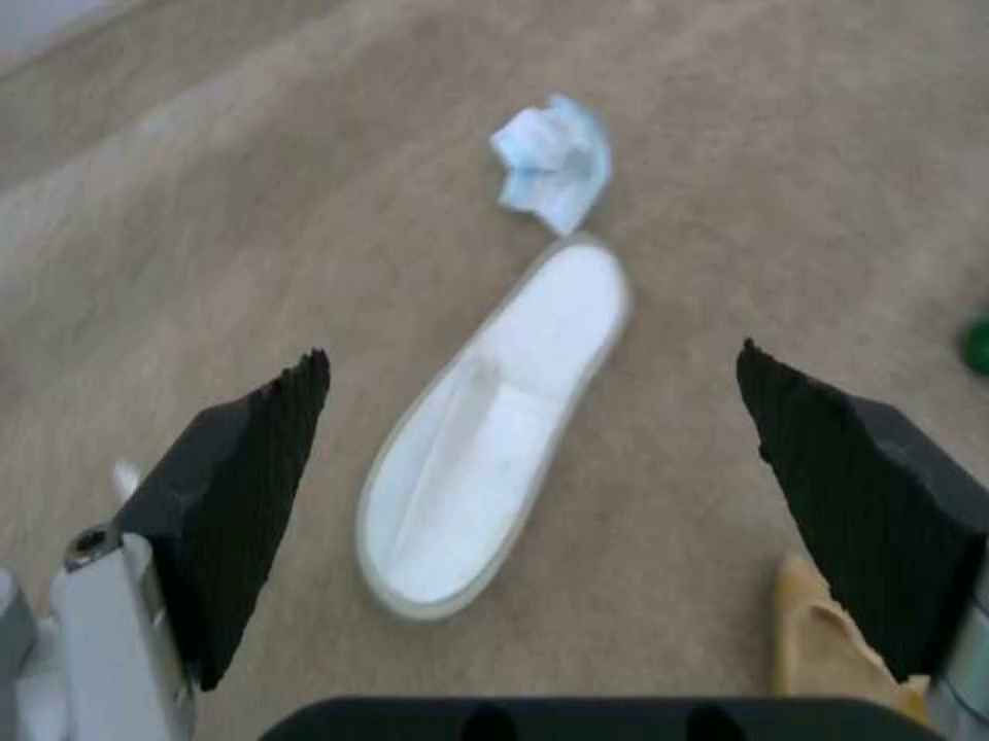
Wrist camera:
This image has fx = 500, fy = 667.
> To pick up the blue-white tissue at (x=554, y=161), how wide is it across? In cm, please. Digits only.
11.4
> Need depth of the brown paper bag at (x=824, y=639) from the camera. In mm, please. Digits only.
315
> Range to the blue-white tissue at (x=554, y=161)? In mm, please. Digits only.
503
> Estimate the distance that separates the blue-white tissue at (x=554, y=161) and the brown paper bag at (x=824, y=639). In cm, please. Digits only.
37.3
